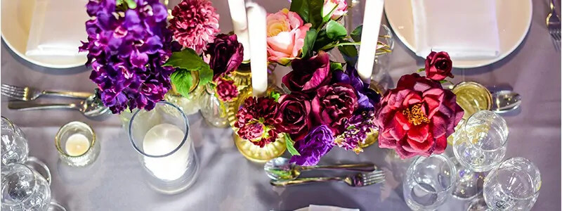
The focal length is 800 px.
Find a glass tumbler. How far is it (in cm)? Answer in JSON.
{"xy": [164, 148], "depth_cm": 131.5}
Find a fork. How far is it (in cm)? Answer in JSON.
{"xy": [347, 180], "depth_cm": 133.8}
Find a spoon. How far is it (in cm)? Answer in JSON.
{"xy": [294, 170], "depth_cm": 133.7}
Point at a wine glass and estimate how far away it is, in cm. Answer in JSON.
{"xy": [478, 150], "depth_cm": 131.0}
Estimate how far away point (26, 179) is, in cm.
129.5
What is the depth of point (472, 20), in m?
1.409
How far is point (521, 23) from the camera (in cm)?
141.8
